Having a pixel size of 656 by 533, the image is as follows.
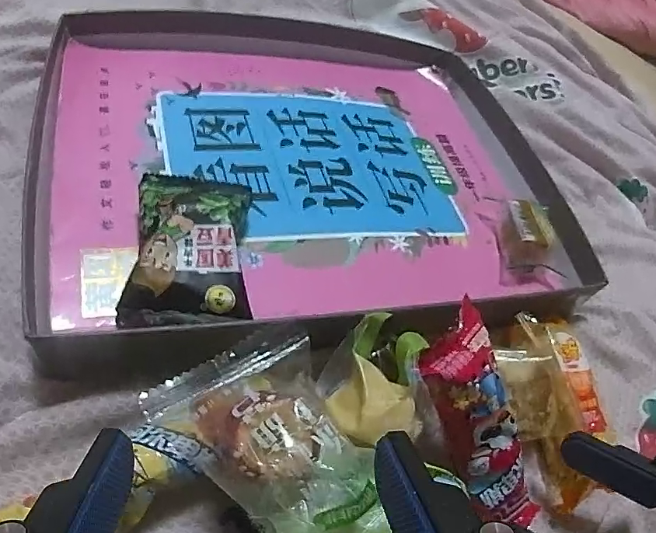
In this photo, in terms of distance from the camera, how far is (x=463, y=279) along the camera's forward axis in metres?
0.254

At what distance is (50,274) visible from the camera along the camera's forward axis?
171 mm

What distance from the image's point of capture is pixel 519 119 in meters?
0.379

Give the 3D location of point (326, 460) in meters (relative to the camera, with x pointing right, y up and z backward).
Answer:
(0.001, -0.053, -0.125)

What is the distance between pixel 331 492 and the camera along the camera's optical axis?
125 millimetres

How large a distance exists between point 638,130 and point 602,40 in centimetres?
56.3

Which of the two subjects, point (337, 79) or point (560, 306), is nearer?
point (560, 306)

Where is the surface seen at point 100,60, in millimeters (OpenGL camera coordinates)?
(-136, 133, -256)

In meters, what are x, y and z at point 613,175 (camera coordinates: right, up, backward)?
(0.274, 0.091, -0.394)

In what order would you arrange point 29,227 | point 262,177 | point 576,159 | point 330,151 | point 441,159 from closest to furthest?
point 29,227, point 262,177, point 330,151, point 441,159, point 576,159

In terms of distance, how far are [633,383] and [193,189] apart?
277 mm

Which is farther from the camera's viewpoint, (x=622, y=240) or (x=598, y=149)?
(x=598, y=149)

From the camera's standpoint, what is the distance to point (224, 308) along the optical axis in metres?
0.177

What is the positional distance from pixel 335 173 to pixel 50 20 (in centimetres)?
22.8

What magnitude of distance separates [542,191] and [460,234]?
8.5 centimetres

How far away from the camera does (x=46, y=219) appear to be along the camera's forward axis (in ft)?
0.588

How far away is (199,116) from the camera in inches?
10.17

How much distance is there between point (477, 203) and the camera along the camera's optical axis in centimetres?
29.9

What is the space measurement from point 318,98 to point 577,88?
1.159 ft

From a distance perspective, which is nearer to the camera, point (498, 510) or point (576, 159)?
point (498, 510)

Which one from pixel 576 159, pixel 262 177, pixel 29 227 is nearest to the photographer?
pixel 29 227

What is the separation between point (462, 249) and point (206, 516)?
0.195 m

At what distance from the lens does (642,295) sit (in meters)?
0.301
